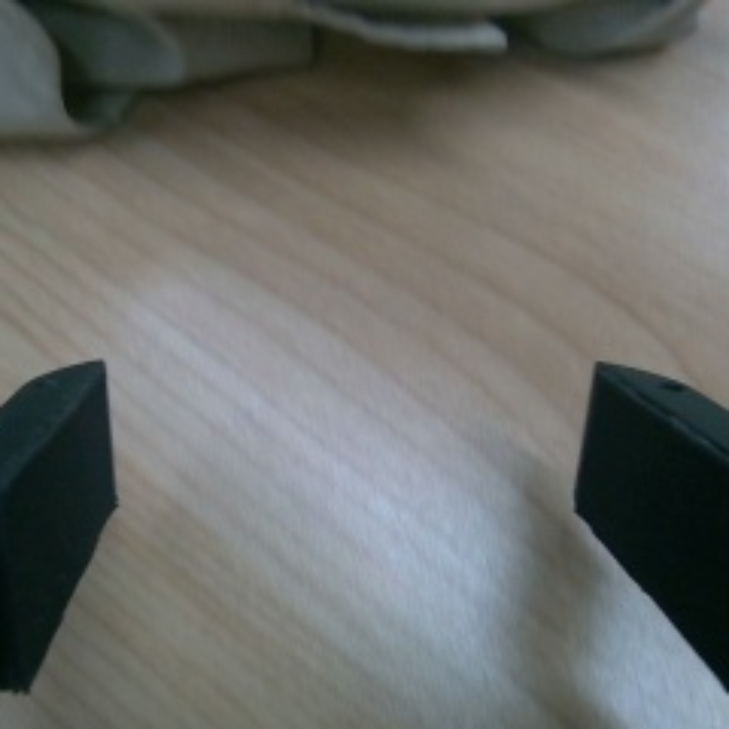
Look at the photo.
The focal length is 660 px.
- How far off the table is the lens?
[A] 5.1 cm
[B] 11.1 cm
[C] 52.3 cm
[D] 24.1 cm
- B
